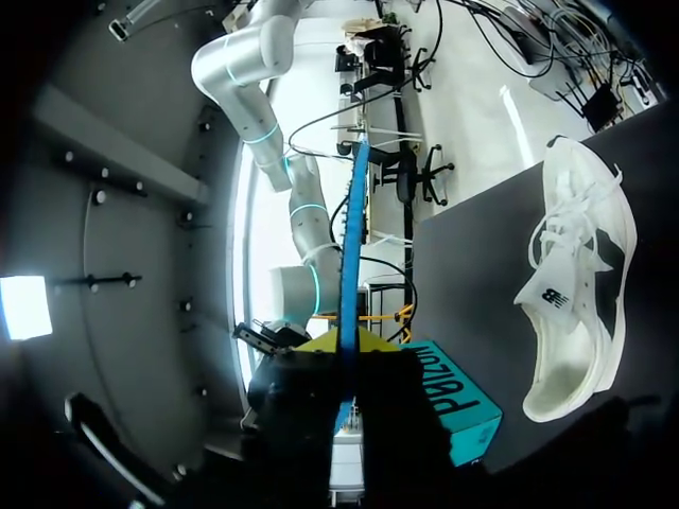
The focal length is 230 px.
Query: distance from camera to pixel (314, 118), in centimetres?
Result: 321 cm
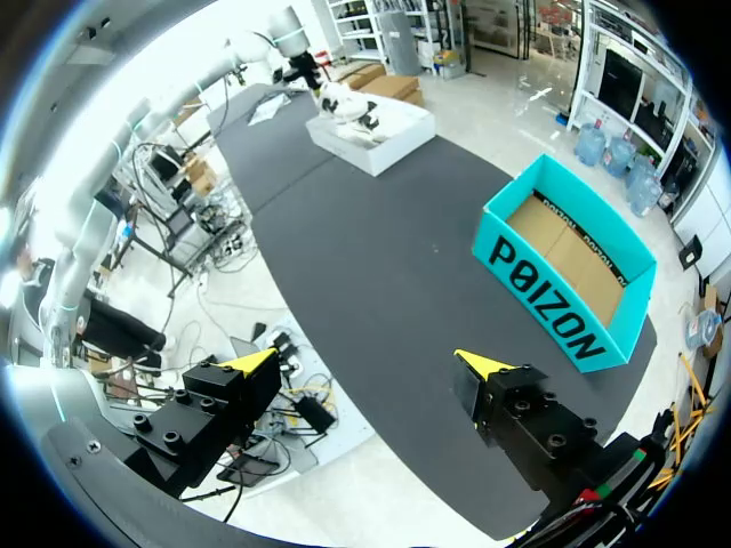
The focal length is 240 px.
Query: distance from camera to pixel (498, 354), in centimetres?
Result: 41 cm
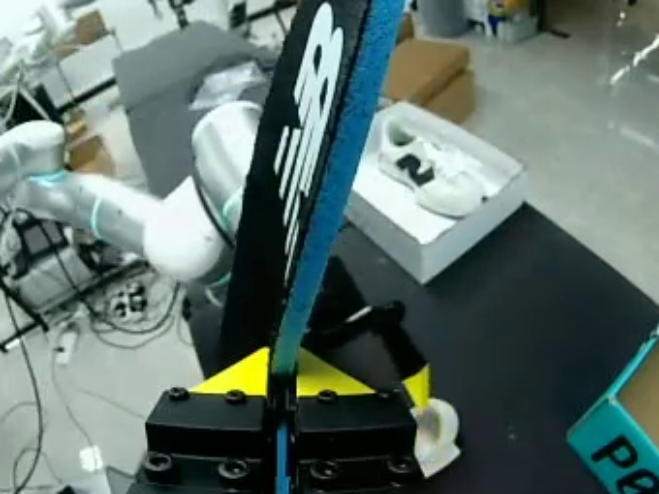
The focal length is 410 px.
Query: distance from camera to pixel (107, 76), in centimetres?
Result: 400 cm
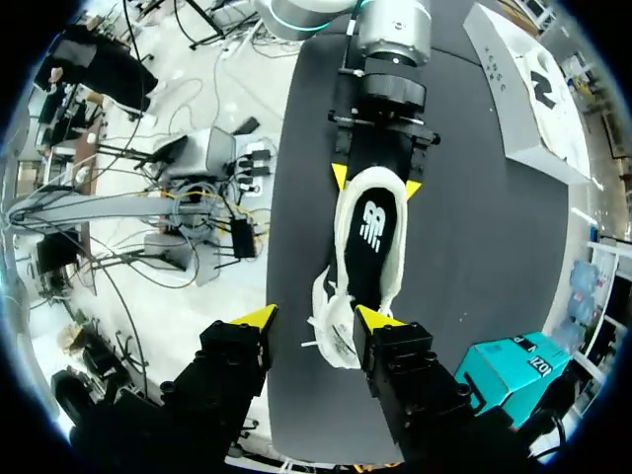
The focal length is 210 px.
Query: distance from camera to pixel (277, 230), in centimetres?
Result: 32 cm
